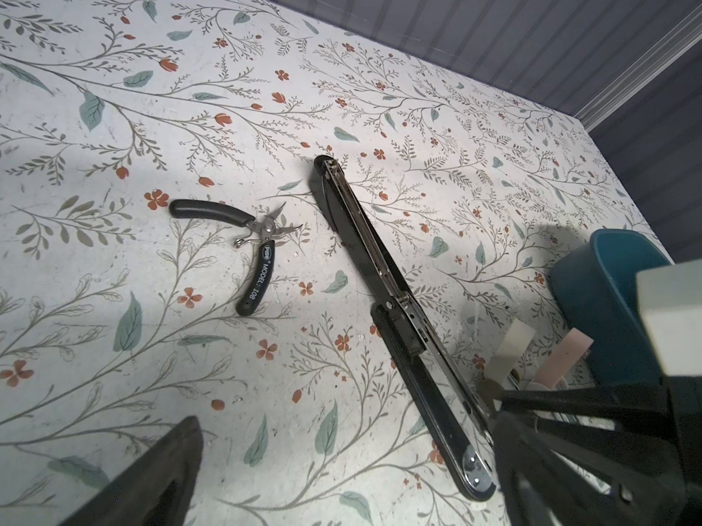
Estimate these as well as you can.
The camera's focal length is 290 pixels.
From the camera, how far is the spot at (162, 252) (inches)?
8
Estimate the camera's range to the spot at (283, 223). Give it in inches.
10
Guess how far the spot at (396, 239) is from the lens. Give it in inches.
12
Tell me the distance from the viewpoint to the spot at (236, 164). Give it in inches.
10
